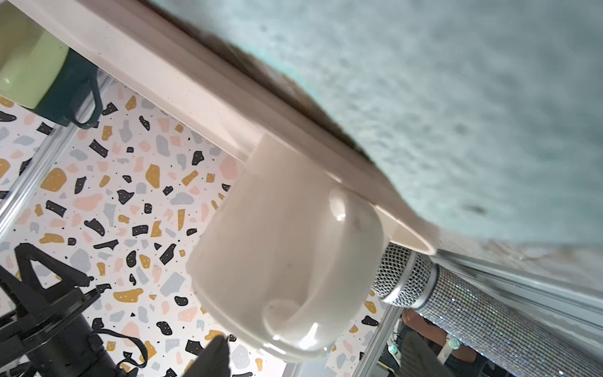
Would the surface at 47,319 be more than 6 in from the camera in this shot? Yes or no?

Yes.

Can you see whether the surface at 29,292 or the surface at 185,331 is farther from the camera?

The surface at 185,331.

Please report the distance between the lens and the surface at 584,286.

3.8 in.

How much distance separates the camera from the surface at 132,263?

31.9 in.

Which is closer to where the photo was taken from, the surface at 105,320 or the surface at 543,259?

The surface at 543,259.

